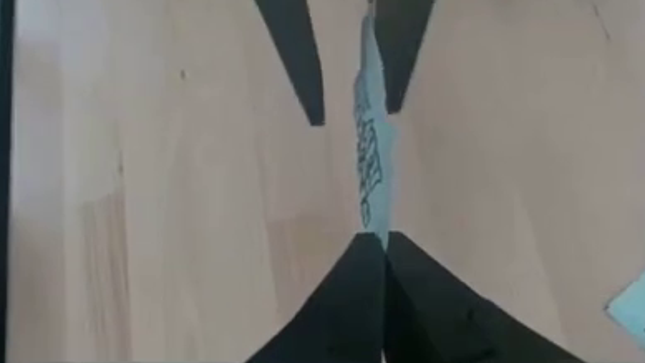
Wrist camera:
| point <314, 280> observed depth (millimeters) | 286 |
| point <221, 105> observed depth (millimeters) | 332 |
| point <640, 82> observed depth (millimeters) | 274 |
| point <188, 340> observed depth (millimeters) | 293 |
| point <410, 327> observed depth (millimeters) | 73 |
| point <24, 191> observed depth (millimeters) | 351 |
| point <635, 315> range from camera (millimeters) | 244 |
